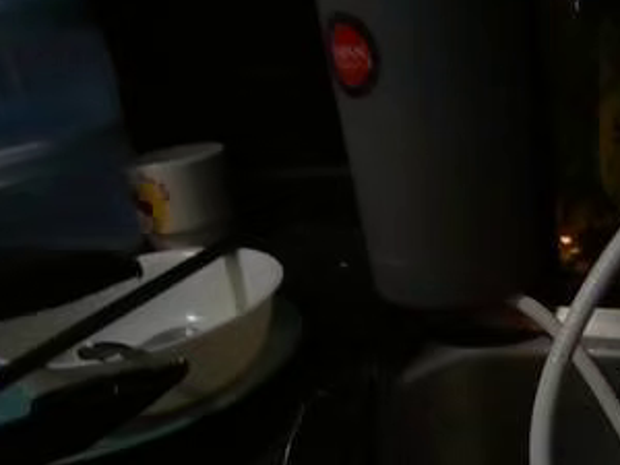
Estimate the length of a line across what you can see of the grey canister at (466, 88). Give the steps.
Actual size ~ 12.3 cm
Edges: (339, 114), (544, 73)
Size in pixels = sqrt((544 - 339)**2 + (114 - 73)**2) = 209 px
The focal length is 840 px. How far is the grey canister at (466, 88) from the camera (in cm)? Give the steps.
Distance = focal length * actual size / size in pixels = 840 * 12.3 / 209 = 49.4 cm
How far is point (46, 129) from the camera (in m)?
0.638
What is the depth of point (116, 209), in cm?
68.9
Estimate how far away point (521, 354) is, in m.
0.517
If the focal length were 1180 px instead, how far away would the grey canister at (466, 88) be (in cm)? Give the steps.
Distance = focal length * actual size / size in pixels = 1180 * 12.3 / 209 = 69.4 cm
